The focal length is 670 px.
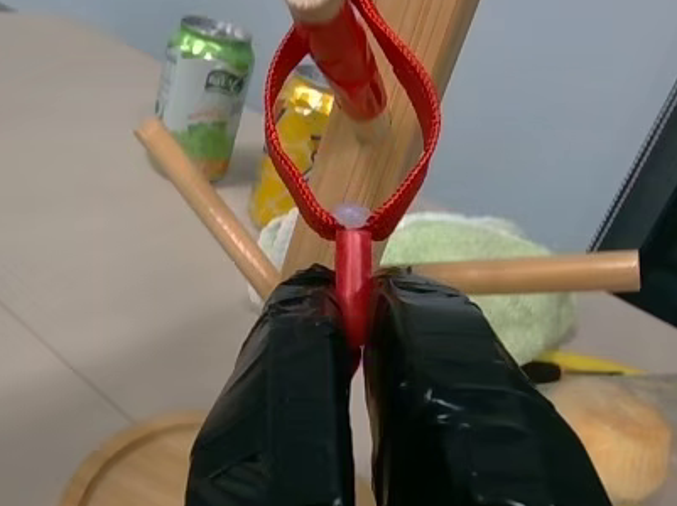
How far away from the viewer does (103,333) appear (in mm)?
328

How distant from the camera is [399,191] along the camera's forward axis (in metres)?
0.10

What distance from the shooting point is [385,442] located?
0.07 m

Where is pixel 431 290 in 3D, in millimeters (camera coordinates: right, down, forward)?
(12, 5, 87)

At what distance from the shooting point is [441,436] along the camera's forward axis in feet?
0.21

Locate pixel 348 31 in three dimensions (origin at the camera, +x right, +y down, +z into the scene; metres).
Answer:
(0.002, -0.036, 0.107)

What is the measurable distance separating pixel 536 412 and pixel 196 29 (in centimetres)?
45.7

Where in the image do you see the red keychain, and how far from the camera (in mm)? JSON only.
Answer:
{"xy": [350, 100], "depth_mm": 135}

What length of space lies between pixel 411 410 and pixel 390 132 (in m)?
0.09

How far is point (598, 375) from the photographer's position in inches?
15.47

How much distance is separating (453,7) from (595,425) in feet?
0.88

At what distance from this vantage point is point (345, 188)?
0.492 ft

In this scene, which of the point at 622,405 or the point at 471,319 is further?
the point at 622,405

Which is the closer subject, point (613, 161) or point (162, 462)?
point (162, 462)

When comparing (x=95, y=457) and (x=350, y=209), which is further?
(x=95, y=457)

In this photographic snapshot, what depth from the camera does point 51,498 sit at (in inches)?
9.38

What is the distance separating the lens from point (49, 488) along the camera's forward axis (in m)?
0.24

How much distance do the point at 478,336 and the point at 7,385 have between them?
0.26 m
